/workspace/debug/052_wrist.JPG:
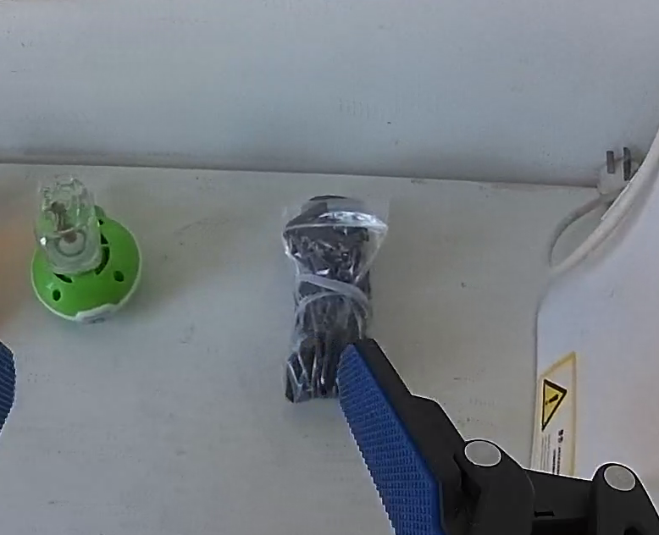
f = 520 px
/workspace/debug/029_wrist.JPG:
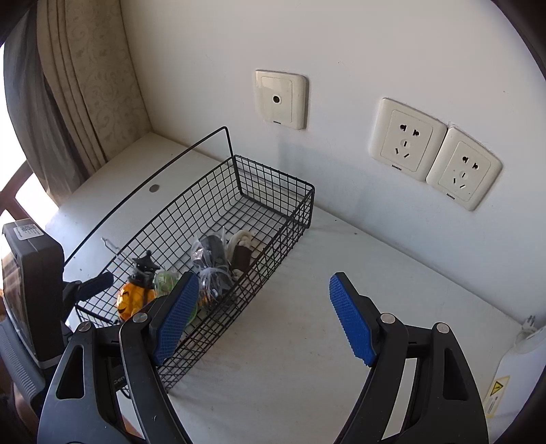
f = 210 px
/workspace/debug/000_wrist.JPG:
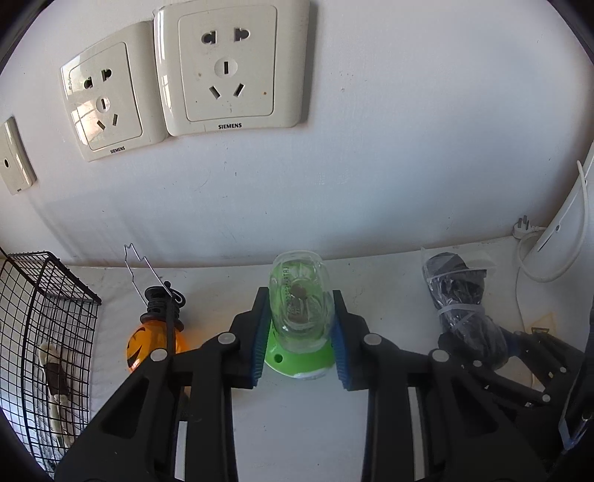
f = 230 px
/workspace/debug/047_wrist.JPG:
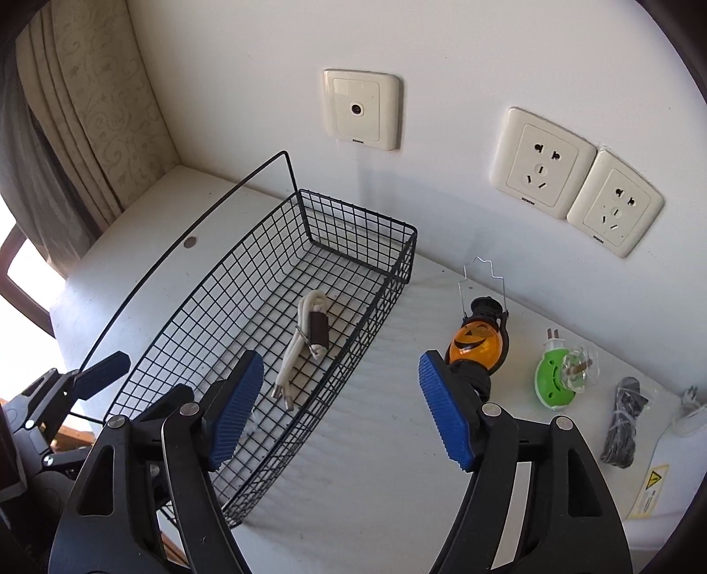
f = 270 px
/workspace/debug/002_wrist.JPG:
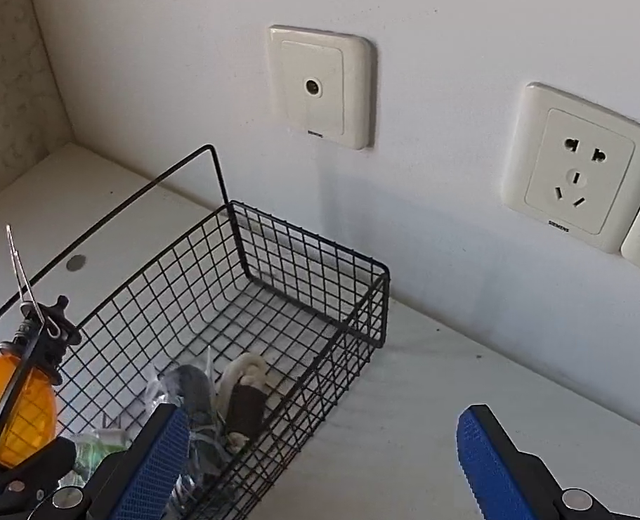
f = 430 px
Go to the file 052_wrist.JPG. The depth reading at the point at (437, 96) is 29.7 cm.
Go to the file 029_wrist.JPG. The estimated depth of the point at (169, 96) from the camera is 41.7 cm.
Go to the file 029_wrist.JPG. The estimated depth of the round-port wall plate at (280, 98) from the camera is 25.9 cm.
